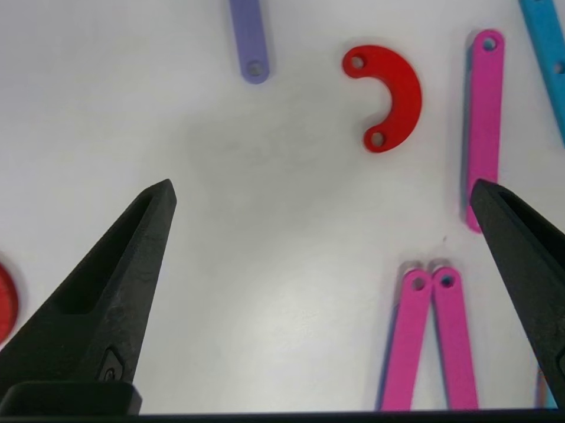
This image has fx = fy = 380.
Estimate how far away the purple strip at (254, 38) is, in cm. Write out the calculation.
Physical span: about 1.8 cm
Edge pixels: (235, 42), (265, 37)
Span in pixels = sqrt((265 - 235)^2 + (42 - 37)^2) = 30 px
Depth = focal length * physical span / span in pixels = 380 * 1.8 / 30 = 22.8 cm
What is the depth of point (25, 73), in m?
0.23
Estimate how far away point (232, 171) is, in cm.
24.5
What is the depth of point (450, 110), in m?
0.26
